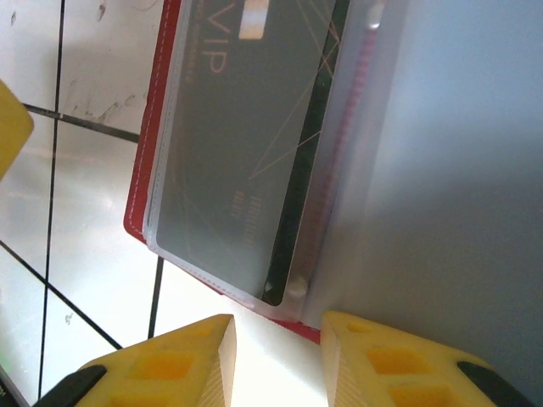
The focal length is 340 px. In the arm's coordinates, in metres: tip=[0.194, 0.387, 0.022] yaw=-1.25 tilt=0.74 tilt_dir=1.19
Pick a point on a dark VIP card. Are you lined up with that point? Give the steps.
Dark VIP card: at (229, 144)
Spot straight below the gripper: (289, 324)
Offset right in the picture ≈ -0.015 m
Offset up in the picture ≈ 0.052 m
Picture right, in the arm's axes = (cos(yaw), sin(yaw)) = (cos(-1.25), sin(-1.25)) = (0.315, -0.949)
Picture up, in the arm's axes = (-sin(yaw), cos(yaw)) = (0.949, 0.315)
Move = offset right × picture right + offset up × picture up = -0.015 × (0.315, -0.949) + 0.052 × (0.949, 0.315) = (0.045, 0.031) m
Target = tip + move = (0.194, 0.387) + (0.045, 0.031) = (0.239, 0.418) m
Length of the move = √(0.045² + 0.031²) = 0.055 m
Lined up (within 0.02 m)? 0.055 ≥ 0.02, so no
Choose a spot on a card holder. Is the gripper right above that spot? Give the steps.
Card holder: at (140, 212)
Spot straight below the gripper: (289, 324)
Offset right in the picture ≈ -0.067 m
Offset up in the picture ≈ 0.033 m
Picture right, in the arm's axes = (cos(yaw), sin(yaw)) = (cos(-1.25), sin(-1.25)) = (0.315, -0.949)
Picture up, in the arm's axes = (-sin(yaw), cos(yaw)) = (0.949, 0.315)
Move = offset right × picture right + offset up × picture up = -0.067 × (0.315, -0.949) + 0.033 × (0.949, 0.315) = (0.010, 0.074) m
Target = tip + move = (0.194, 0.387) + (0.010, 0.074) = (0.204, 0.461) m
Length of the move = √(0.010² + 0.074²) = 0.075 m
Lined up (within 0.02 m)? 0.075 ≥ 0.02, so no
